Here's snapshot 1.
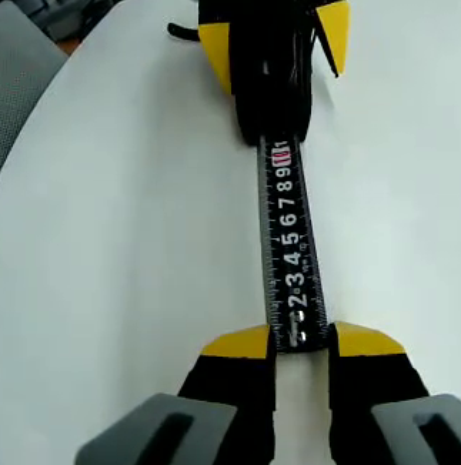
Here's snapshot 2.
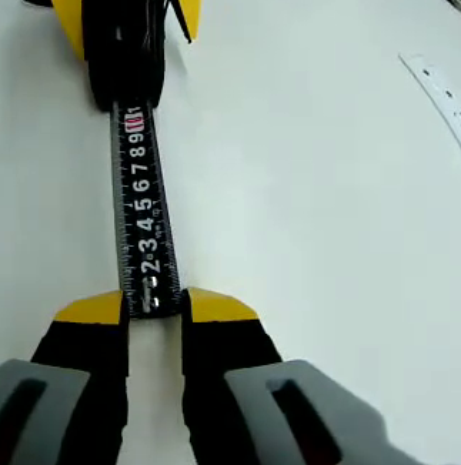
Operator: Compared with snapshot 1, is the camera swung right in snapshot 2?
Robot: Yes.
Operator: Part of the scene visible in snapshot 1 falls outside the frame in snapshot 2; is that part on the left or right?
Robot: Left.
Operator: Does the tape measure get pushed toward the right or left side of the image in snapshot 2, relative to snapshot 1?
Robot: Left.
